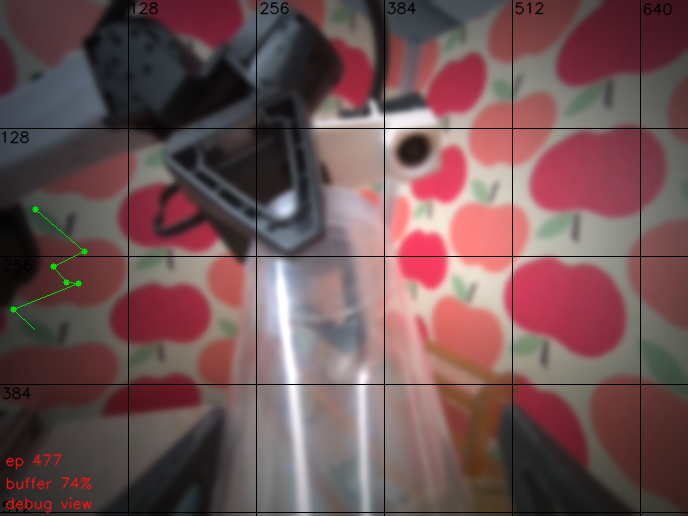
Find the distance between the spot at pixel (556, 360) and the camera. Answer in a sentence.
Its depth is about 0.489 metres.
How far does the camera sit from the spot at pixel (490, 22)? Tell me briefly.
Roughly 0.687 metres from the viewpoint.
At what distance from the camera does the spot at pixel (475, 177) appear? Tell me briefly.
Roughly 0.672 metres from the viewpoint.
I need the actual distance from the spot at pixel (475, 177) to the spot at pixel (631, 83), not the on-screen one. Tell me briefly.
About 0.286 metres, straight-line.
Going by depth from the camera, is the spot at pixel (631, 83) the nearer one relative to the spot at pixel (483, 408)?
No.
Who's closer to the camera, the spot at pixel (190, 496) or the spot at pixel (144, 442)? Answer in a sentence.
It's the spot at pixel (190, 496).
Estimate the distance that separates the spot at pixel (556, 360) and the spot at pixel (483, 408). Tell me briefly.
approx 0.258 metres
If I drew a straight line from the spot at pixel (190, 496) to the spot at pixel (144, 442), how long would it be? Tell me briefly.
Just about 0.700 metres.
